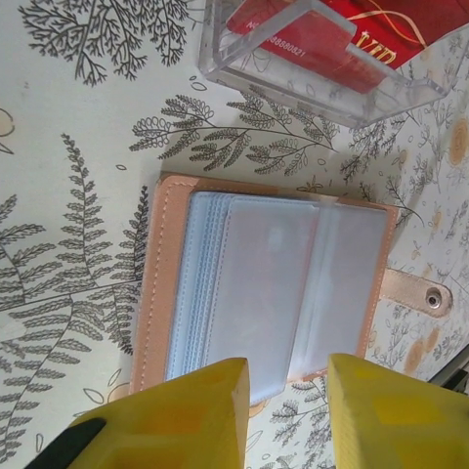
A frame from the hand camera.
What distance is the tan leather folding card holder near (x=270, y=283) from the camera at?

6in.

